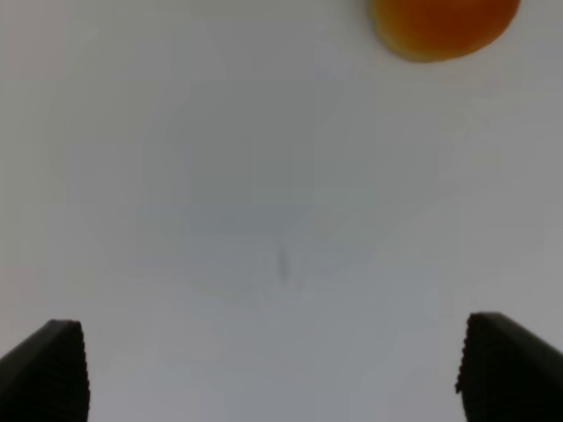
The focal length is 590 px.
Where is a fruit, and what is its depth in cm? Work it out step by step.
Pixel: (439, 7)
Edge pixels: (372, 8), (516, 8)
Span in the image = 516 − 372 = 144 px
Real span ≈ 5.9 cm
Depth = focal length × real span ÷ span in the image = 590 × 5.9 ÷ 144 = 24.2 cm
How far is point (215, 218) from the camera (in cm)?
28.4
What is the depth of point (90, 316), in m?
0.287
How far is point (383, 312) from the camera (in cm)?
28.7
